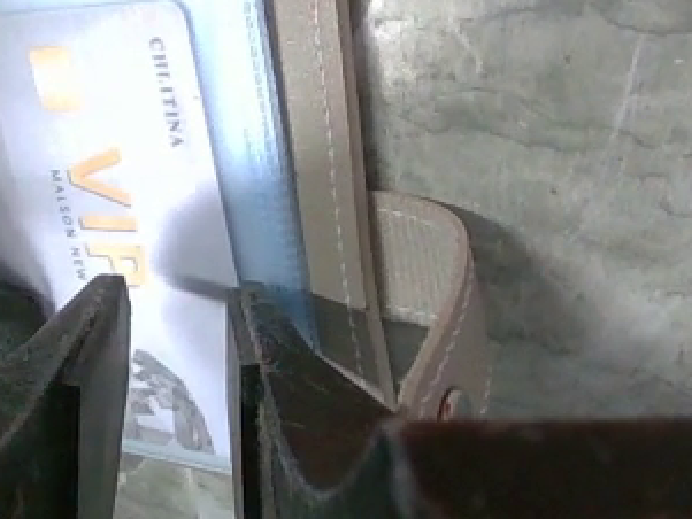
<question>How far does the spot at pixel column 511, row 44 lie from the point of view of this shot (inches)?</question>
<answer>4.6 inches</answer>
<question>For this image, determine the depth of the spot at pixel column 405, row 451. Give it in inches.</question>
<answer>1.4 inches</answer>
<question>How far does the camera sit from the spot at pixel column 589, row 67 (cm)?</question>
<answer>11.4 centimeters</answer>
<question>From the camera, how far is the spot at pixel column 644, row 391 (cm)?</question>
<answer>13.0 centimeters</answer>
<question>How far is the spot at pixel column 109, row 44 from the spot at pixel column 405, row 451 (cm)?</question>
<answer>11.6 centimeters</answer>
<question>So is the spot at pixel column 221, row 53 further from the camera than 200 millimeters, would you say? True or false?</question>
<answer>false</answer>
